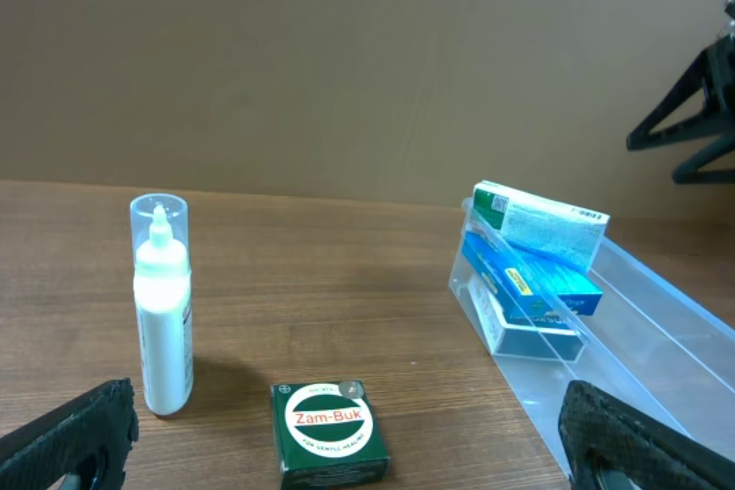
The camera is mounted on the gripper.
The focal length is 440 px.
Q1. In the tool frame, what is the left/right and up/down move toward the green Zam-Buk box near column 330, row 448, in inches?
A1. left: 0.5, down: 5.9

Q2. quick check: the container near column 666, row 358 left or right of the tool tip
A2. right

Q3. How far forward along the approach axis does the container near column 666, row 358 sit relative to the gripper's fingertips, in inches? Number only.
A3. 8.3

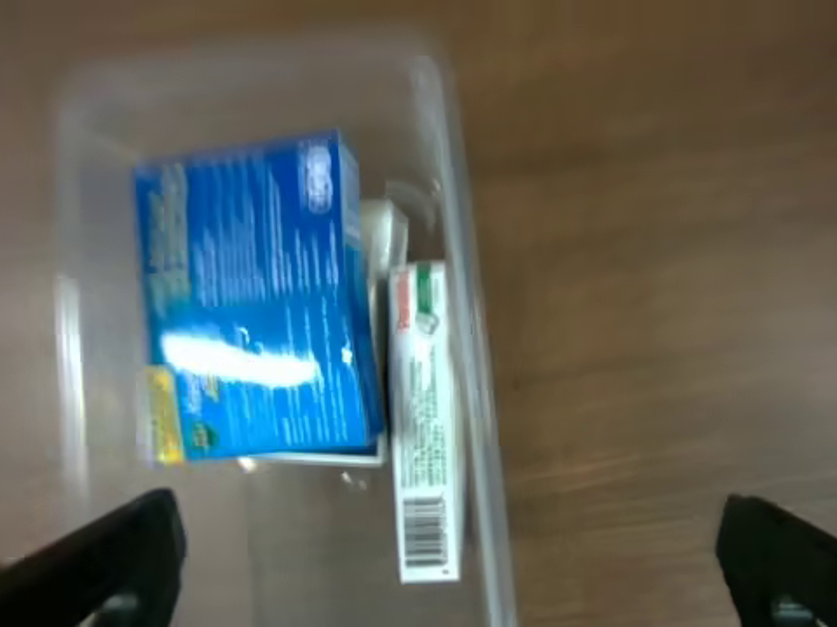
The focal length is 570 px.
Q4. quick check: the blue box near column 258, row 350 left or right of the tool tip
A4. left

Q5. How far forward along the approach axis does the blue box sit relative to the gripper's fingertips, in inches? Number only.
A5. 4.1

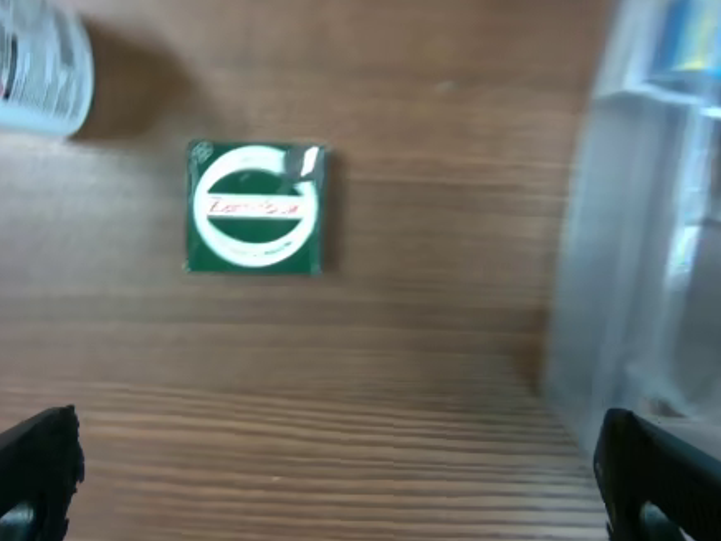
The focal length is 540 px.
Q6. quick check: the small green Zam-Buk box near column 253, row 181 left or right of the tool tip
A6. left

Q7. How far forward along the approach axis does the small green Zam-Buk box sit relative to the gripper's fingertips, in inches? Number only.
A7. 6.6

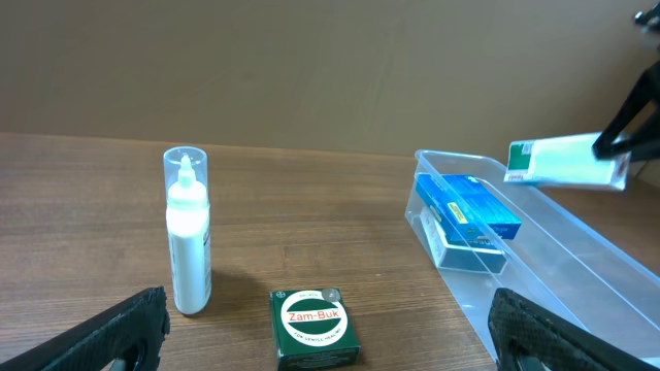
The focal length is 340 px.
Q8. quick check: the green Zam-Buk box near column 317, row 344 left or right of the tool tip
A8. left

Q9. How far forward along the approach axis does the container near column 569, row 271 sit relative to the gripper's fingertips, in inches? Number only.
A9. 8.3

